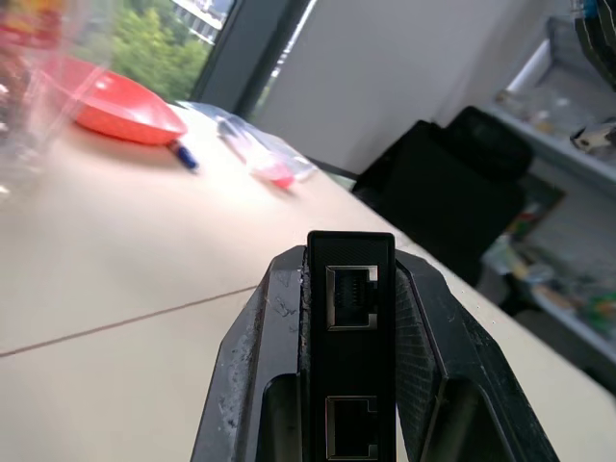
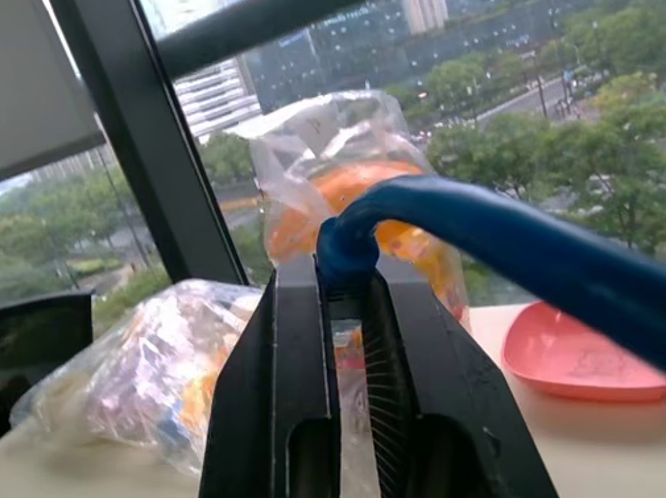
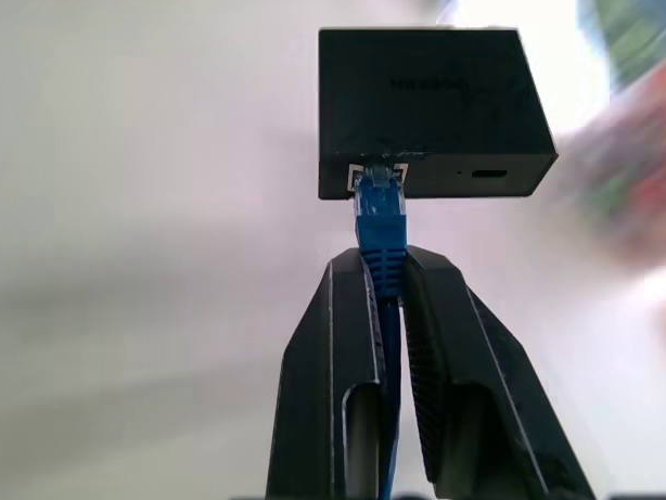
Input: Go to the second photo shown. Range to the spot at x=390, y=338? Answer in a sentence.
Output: The depth of the spot at x=390, y=338 is 3 inches.
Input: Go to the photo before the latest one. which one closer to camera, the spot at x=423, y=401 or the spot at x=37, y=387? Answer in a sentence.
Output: Between the spot at x=423, y=401 and the spot at x=37, y=387, the one more in the foreground is the spot at x=423, y=401.
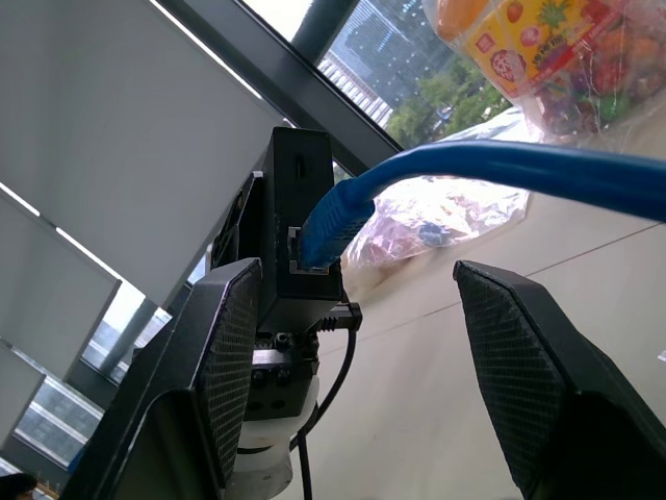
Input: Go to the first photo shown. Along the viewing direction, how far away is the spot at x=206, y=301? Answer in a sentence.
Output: The spot at x=206, y=301 is at a depth of 10 inches.
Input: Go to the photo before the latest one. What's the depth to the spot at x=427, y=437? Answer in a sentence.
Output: From the lens, the spot at x=427, y=437 is about 3 inches away.
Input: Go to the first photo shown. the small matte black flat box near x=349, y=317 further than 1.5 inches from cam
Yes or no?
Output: Yes
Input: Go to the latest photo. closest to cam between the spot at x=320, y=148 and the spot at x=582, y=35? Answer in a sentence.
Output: Of the two, the spot at x=320, y=148 and the spot at x=582, y=35, the one nearest the camera is the spot at x=320, y=148.
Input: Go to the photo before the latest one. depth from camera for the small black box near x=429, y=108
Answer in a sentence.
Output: The depth at the small black box near x=429, y=108 is 4 inches.
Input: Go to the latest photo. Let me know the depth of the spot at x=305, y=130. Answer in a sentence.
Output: The camera sees the spot at x=305, y=130 at a depth of 6 inches.
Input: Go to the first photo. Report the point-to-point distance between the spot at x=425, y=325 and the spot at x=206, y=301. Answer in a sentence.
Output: The spot at x=425, y=325 and the spot at x=206, y=301 are 9 inches apart.
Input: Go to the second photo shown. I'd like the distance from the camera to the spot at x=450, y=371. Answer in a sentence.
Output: Looking through the camera, the spot at x=450, y=371 is about 3 inches away.
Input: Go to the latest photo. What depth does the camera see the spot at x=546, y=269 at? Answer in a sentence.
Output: The estimated depth of the spot at x=546, y=269 from the camera is 13 inches.
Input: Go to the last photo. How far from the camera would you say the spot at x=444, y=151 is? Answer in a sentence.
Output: The z-distance from the camera to the spot at x=444, y=151 is 3 inches.
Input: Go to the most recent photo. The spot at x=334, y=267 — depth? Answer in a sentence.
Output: The spot at x=334, y=267 is at a depth of 5 inches.
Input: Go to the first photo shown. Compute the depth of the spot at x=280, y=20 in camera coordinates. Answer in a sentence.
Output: The spot at x=280, y=20 lies at roughly 31 inches from the camera.
